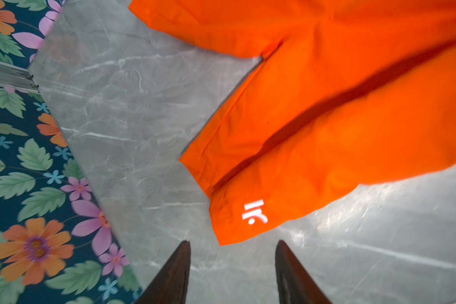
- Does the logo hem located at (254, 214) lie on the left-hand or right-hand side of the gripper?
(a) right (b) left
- a
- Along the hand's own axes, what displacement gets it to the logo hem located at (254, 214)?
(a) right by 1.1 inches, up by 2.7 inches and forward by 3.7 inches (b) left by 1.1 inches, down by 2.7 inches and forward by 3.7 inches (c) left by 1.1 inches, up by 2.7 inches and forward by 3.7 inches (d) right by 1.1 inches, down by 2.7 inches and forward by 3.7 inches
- d
